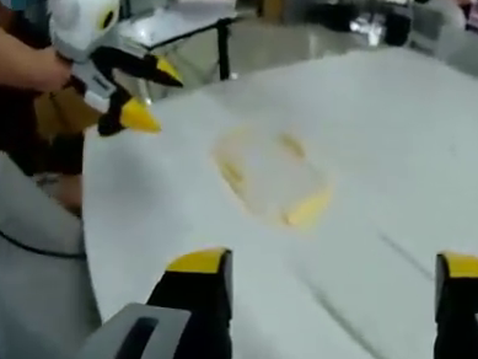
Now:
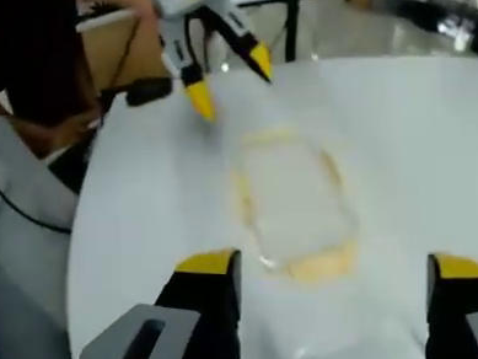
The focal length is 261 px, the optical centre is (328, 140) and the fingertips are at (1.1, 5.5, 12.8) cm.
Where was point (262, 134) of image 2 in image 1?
[225, 133]
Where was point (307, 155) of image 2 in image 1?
[270, 142]
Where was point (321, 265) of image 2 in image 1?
[307, 210]
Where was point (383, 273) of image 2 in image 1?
[357, 208]
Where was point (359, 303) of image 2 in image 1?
[347, 233]
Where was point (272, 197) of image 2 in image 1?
[251, 174]
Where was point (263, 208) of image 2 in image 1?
[246, 182]
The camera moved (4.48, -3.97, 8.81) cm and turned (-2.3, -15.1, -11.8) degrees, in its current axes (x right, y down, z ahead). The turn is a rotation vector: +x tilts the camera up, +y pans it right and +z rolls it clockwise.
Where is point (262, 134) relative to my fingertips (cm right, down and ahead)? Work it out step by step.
In image 1: (225, 133)
Lens distortion: too large to triangulate
Depth by eye: about 35.0 cm
Right of the camera: about -9.1 cm
Down from the camera: about -0.9 cm
From the fingertips = (right, down, depth) - fingertips = (-9.1, -0.9, 35.0) - (1.1, 5.5, 12.8) = (-10.2, -6.4, 22.2) cm
Would the fingertips close on that exact spot? no
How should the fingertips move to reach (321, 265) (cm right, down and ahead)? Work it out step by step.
In image 1: (307, 210)
Lens distortion: too large to triangulate
Depth by eye: about 21.7 cm
Right of the camera: about -0.6 cm
Down from the camera: about 11.3 cm
From the fingertips = (right, down, depth) - fingertips = (-0.6, 11.3, 21.7) - (1.1, 5.5, 12.8) = (-1.7, 5.8, 8.9) cm
Would the fingertips close on that exact spot? no
